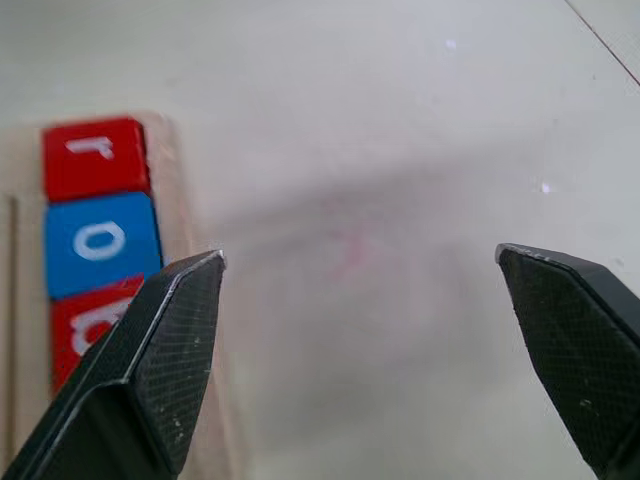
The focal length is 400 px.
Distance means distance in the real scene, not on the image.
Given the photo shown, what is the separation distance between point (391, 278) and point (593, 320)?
0.220ft

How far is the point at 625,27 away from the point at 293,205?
209 millimetres

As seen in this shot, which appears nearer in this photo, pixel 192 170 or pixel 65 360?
pixel 65 360

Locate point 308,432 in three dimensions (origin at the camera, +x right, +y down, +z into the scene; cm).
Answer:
(-0.2, 5.2, 10.6)

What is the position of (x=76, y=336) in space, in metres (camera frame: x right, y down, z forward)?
(-0.065, 0.026, 0.106)

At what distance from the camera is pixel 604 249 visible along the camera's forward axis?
0.14 metres

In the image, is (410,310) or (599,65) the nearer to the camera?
(410,310)

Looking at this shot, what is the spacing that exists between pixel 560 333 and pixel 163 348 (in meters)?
0.07

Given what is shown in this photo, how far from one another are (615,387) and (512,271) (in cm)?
3.5

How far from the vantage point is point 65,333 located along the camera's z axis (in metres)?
0.11

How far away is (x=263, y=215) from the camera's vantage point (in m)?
0.14

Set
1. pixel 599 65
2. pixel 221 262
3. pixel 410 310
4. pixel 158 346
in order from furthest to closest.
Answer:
1. pixel 599 65
2. pixel 410 310
3. pixel 221 262
4. pixel 158 346

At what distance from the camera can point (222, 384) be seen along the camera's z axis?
0.358ft

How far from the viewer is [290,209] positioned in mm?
137

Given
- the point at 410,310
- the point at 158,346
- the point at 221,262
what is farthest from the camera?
the point at 410,310

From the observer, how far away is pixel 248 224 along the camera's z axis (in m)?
0.13

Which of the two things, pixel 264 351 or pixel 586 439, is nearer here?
pixel 586 439

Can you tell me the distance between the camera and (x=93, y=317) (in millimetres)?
109

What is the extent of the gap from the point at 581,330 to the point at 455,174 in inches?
3.65

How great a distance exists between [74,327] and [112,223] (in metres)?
0.03

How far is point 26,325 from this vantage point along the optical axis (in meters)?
0.11

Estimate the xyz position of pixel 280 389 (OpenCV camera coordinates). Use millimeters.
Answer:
(-10, 42, 111)

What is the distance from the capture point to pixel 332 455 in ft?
0.34
